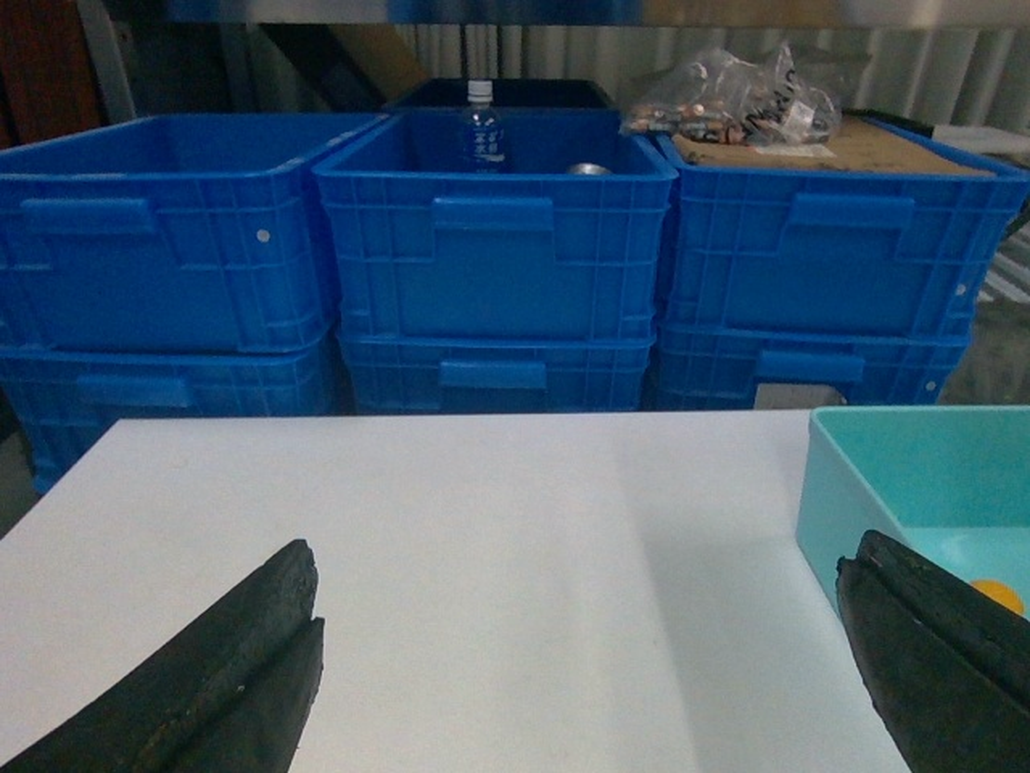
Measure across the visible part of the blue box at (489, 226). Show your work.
Actual size ≈ 29.2 cm
Edge pixels: (332, 226), (660, 226)
Size in pixels = 660 - 332 = 328 px
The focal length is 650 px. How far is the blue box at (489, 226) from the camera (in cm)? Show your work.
Depth = focal length × actual size / size in pixels = 650 × 29.2 / 328 = 57.9 cm
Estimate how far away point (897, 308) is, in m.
0.642
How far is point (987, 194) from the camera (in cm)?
58.2
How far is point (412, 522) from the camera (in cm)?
48.4
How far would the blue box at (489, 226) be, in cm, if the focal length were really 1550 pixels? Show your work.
Depth = focal length × actual size / size in pixels = 1550 × 29.2 / 328 = 138.0 cm
